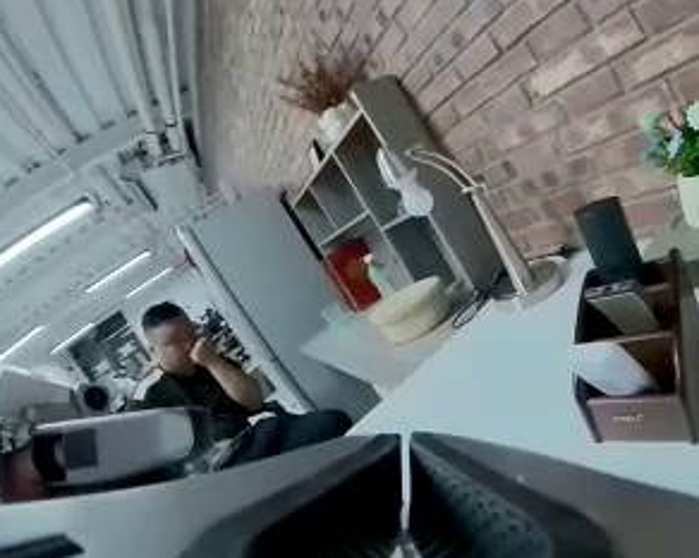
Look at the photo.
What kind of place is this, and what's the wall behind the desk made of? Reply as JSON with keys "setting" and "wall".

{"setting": "indoor office or workspace", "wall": "brick"}

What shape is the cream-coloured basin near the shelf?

It's a round, open bowl shape.

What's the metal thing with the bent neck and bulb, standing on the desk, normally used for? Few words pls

lighting up the desk

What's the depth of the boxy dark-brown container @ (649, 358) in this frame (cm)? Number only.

26.0

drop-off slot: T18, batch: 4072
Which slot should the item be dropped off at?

It should go to slot T18.

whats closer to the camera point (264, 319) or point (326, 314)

point (326, 314)

